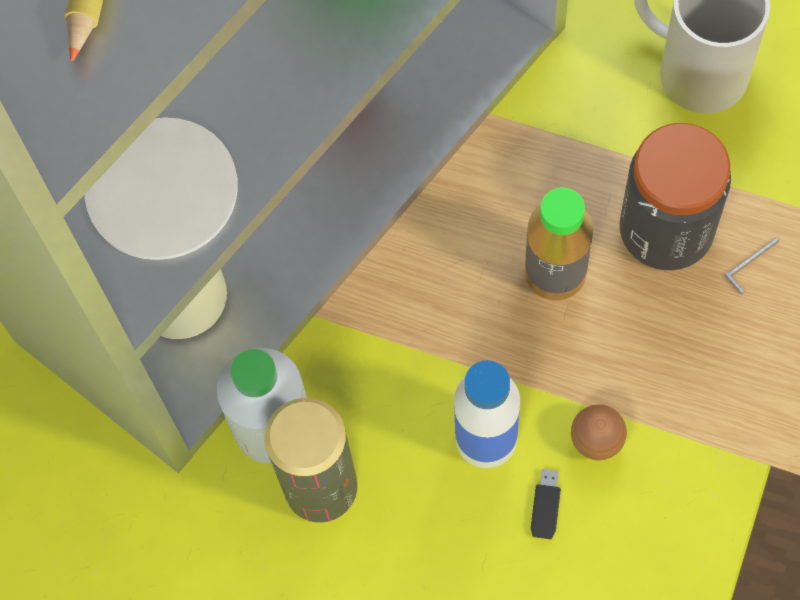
how far is it the bottle at (558,245) to the USB stick at (546,505)
[metres]
Answer: ~0.19 m
how far is it the ball at (598,432) to the can at (312,459)
[metres]
Answer: ~0.22 m
how far is it the spot at pixel (170,122) to the spot at pixel (593,179)
[metres]
Answer: ~0.37 m
how far is it the spot at pixel (2,114) to the spot at pixel (528,198)
[metres]
Answer: ~0.64 m
how far is it the spot at pixel (561,25) to the spot at pixel (179,422)
[metres]
Answer: ~0.43 m
What is the depth value of the bottle at (558,245)? [metres]
Answer: ~1.24 m
